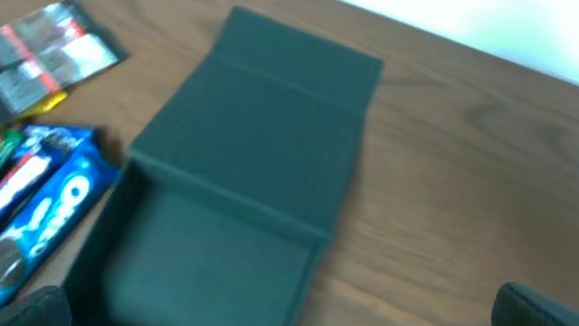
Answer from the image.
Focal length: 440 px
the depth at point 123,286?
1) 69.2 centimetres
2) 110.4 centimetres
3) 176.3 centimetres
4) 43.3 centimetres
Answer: 4
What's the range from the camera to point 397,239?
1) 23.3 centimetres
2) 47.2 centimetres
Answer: 2
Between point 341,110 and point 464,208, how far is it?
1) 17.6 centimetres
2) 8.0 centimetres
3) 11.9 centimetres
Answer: 1
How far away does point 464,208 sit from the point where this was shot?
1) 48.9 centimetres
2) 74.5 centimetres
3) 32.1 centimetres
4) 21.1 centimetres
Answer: 1
